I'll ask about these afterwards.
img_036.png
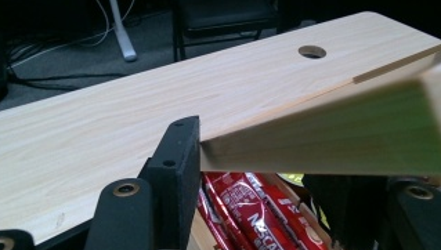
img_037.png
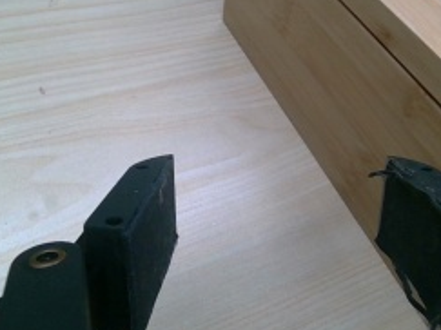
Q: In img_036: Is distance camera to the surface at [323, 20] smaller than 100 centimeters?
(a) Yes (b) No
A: b
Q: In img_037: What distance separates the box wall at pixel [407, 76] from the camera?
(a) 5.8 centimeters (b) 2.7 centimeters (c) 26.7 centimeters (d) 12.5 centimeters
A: d
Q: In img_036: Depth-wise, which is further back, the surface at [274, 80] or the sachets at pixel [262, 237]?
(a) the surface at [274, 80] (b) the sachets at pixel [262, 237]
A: a
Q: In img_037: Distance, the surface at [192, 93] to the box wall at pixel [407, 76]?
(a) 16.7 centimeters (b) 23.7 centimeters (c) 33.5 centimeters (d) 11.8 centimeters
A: d
